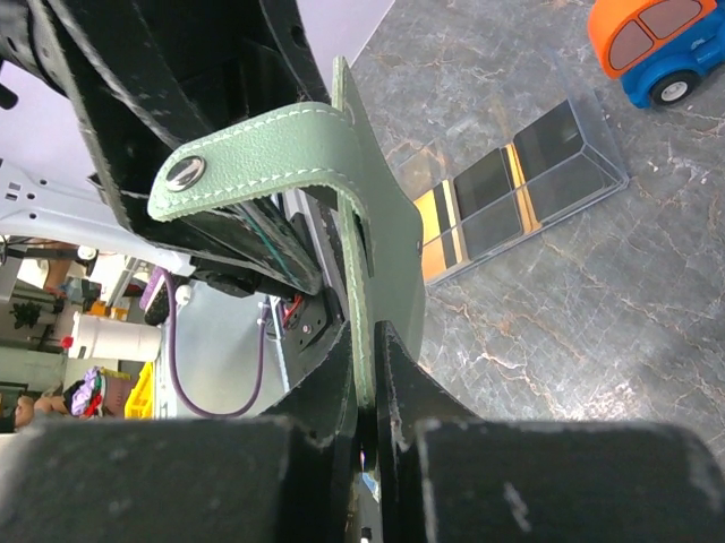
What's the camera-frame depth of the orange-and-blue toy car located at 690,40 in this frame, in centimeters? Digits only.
28.7
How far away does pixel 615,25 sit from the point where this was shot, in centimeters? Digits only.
28.1
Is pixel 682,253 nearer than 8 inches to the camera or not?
No.
